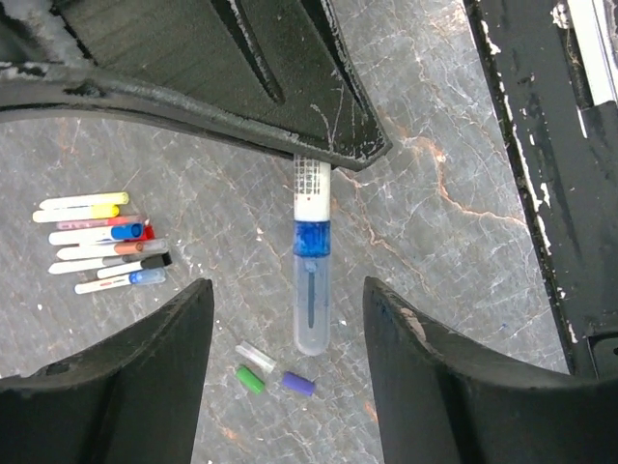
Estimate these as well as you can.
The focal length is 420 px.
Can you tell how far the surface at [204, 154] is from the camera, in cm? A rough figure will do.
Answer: about 38 centimeters
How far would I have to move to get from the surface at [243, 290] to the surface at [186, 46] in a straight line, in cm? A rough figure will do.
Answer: about 32 centimeters
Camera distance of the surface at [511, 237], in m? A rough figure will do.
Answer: about 0.31 meters
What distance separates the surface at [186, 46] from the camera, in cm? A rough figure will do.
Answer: about 10 centimeters
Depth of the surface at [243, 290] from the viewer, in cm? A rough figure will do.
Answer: about 40 centimeters
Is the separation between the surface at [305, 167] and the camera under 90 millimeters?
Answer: no
